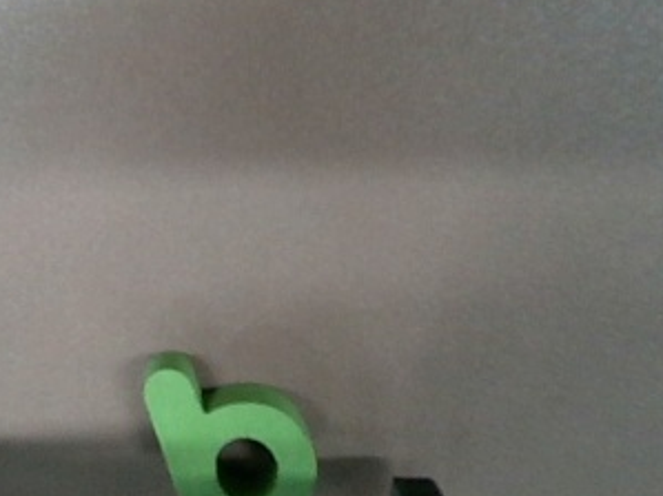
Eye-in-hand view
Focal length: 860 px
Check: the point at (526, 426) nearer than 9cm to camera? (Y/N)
N
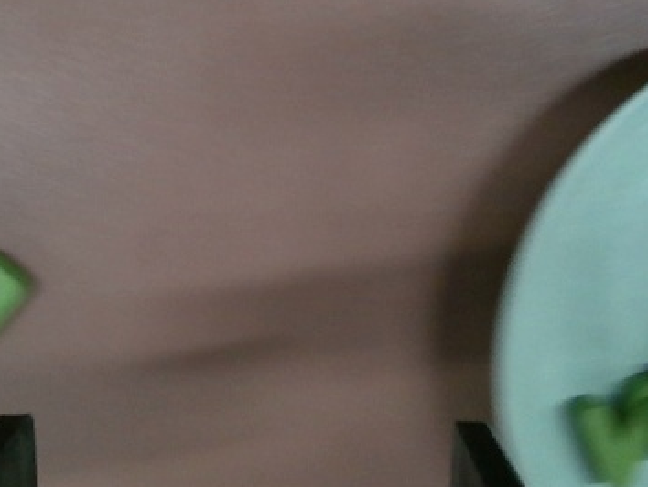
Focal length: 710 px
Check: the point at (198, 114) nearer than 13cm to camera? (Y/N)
N
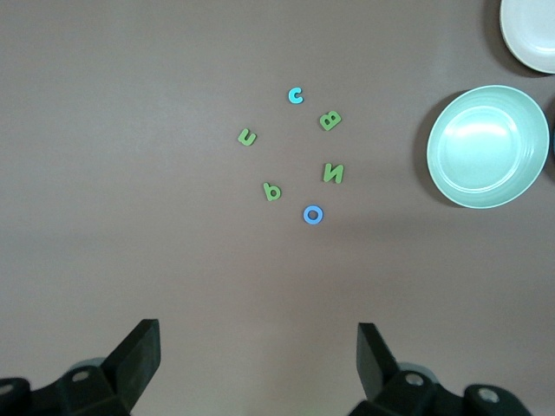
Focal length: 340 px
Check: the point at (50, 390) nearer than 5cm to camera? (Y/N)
N
